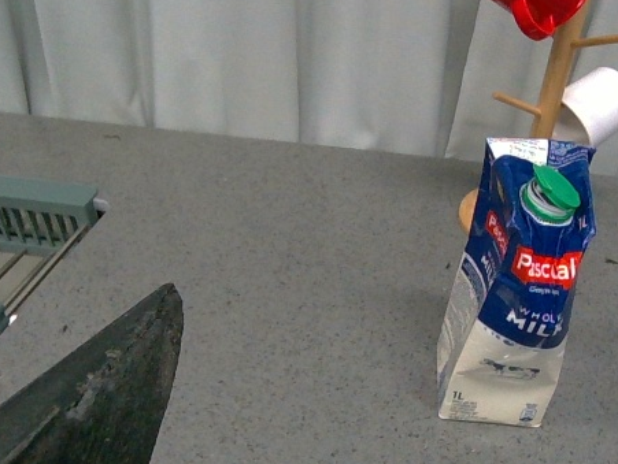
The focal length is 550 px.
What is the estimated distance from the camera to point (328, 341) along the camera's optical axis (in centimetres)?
45.9

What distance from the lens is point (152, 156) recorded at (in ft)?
2.311

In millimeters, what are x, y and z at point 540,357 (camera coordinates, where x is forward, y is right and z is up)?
(328, 142, -78)

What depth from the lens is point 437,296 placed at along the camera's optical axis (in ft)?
1.646

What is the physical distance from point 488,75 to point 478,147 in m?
0.101

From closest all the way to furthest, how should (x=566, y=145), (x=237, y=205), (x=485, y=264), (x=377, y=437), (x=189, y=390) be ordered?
(x=566, y=145)
(x=485, y=264)
(x=377, y=437)
(x=189, y=390)
(x=237, y=205)

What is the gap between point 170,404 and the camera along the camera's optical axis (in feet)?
1.349

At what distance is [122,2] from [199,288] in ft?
1.311

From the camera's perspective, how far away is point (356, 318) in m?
0.481

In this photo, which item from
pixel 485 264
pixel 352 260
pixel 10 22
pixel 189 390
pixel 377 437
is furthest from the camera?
pixel 10 22

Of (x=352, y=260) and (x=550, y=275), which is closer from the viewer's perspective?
(x=550, y=275)

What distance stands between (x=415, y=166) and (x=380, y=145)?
0.060 meters

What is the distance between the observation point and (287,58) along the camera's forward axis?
674 millimetres

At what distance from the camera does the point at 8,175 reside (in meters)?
0.668

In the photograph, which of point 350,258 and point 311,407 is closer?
point 311,407

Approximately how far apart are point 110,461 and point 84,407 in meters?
0.012

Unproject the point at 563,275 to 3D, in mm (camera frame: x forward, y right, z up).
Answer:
(288, 139, -24)

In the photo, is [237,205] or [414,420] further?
[237,205]

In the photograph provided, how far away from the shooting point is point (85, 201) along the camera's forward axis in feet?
2.014

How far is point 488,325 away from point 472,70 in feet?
1.287

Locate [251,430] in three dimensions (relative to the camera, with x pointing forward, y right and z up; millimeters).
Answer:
(394, -40, -139)

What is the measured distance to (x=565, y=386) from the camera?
1.380 feet

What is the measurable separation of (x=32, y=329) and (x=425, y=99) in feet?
1.593
